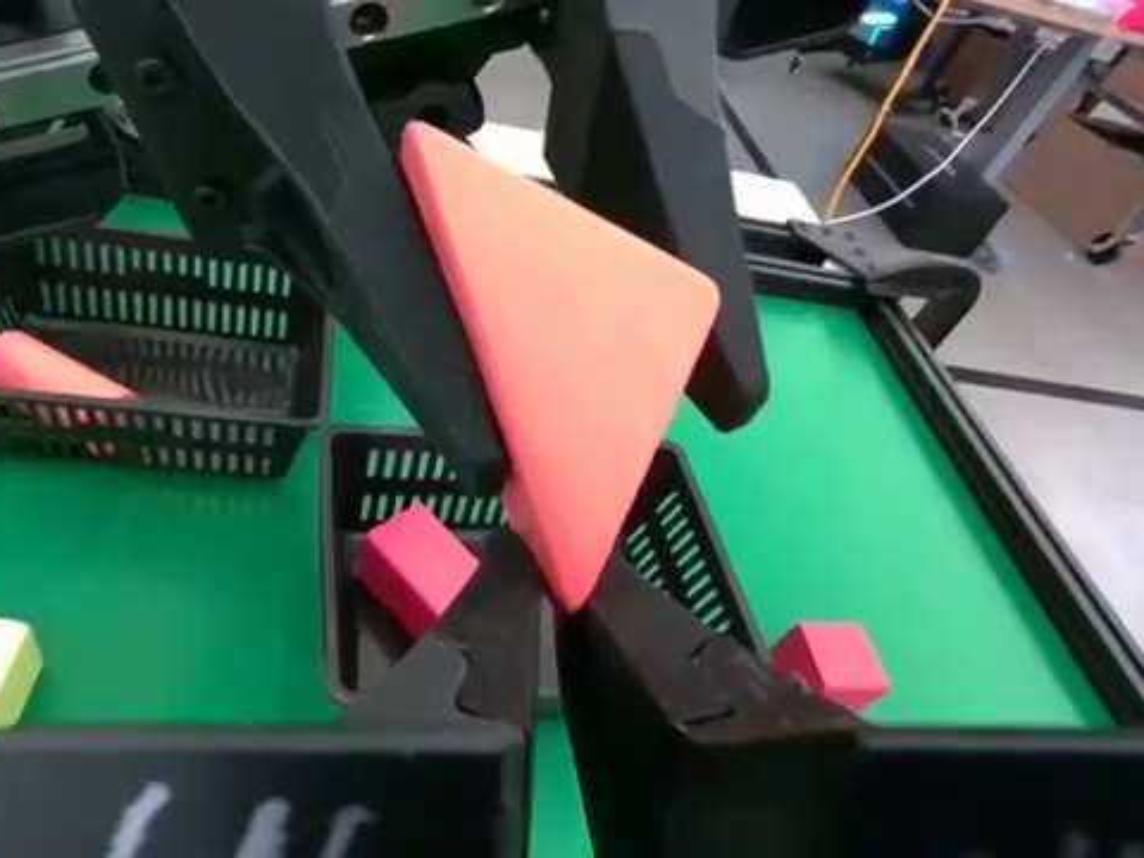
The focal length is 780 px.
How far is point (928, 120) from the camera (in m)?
3.130
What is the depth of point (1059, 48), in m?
2.335
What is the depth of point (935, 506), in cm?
41.4
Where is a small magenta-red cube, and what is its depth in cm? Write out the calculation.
Location: (418, 563)
Edges: (378, 600), (448, 531)
Size in pixels = √((448 − 378)² + (600 − 531)²) = 98 px
Actual size ≈ 3.7 cm
Depth = focal length × actual size / size in pixels = 780 × 3.7 / 98 = 29.4 cm
